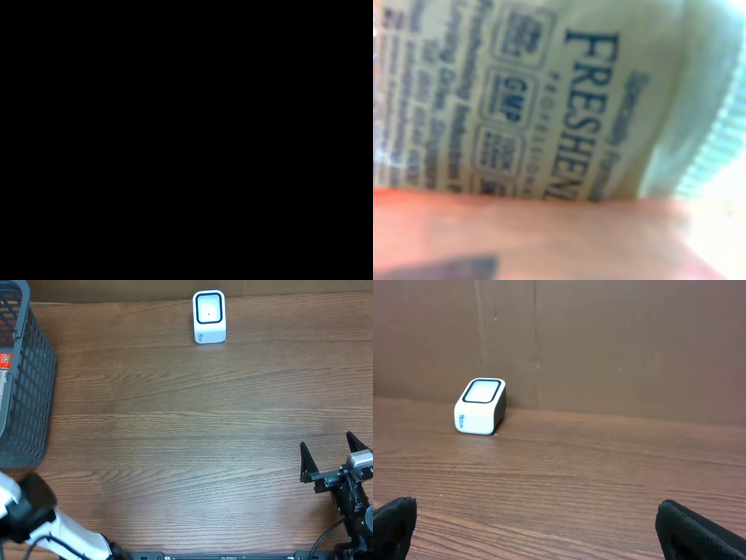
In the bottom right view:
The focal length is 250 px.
how far ahead along the gripper direction is the scanner at pixel (x=481, y=406)
A. 12cm B. 78cm C. 41cm D. 22cm
C

How far does the scanner at pixel (x=481, y=406) sit to either side of the jaws?
A. 12cm to the right B. 12cm to the left
B

